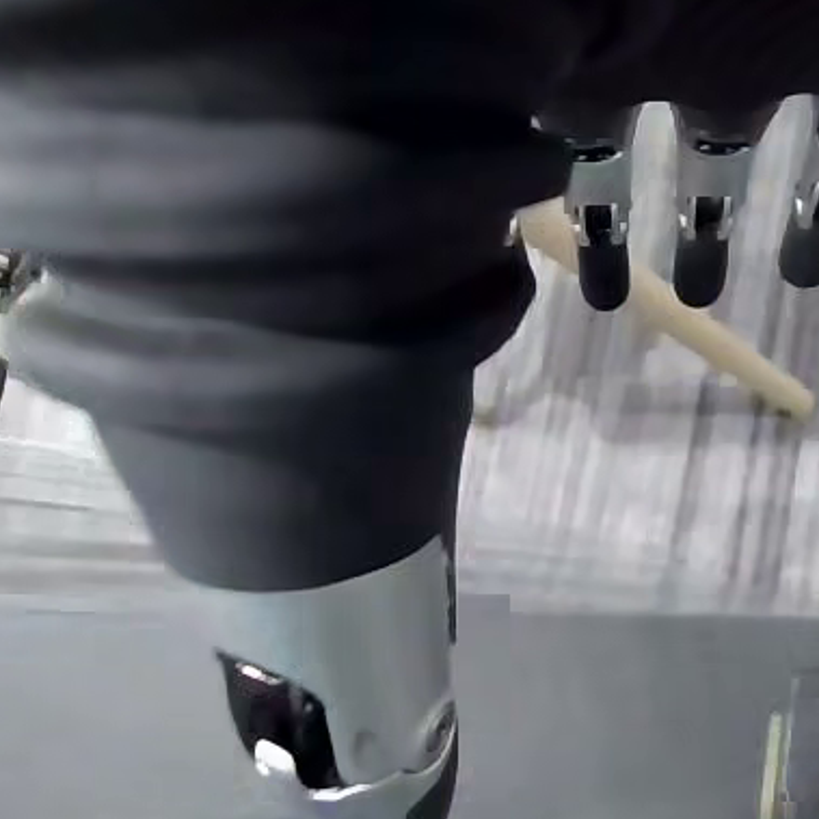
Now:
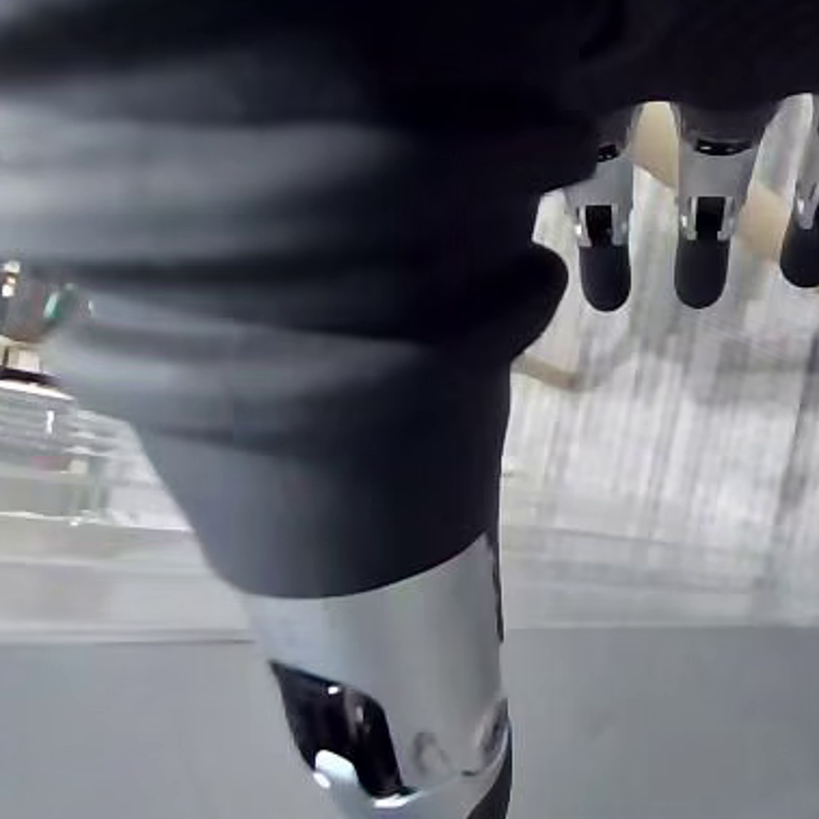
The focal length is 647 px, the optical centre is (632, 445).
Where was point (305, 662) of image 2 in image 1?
on the gripper
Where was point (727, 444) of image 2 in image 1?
[629, 477]
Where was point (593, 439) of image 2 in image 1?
[508, 471]
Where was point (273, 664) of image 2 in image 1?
on the gripper
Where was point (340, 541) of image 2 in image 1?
on the gripper
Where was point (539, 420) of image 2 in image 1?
hidden
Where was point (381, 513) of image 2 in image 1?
on the gripper
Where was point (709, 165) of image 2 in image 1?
on the gripper
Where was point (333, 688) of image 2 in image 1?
on the gripper
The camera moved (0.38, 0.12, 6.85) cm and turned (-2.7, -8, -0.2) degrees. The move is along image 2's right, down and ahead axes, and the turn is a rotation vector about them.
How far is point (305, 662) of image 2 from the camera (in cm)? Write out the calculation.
Same point in image 1: it moves with the camera, so can't triangulate
Depth ≈ 6.7 cm
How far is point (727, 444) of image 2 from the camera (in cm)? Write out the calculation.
Same point in image 1: (629, 477)
Lens distortion: small
With the camera's turn undone = (629, 477) rotated by (2.7, 8, 0.2) degrees = (720, 447)
Disparity in x = 720 - 727 = -7 px, too small to triangulate
Depth ≈ 53.7 cm
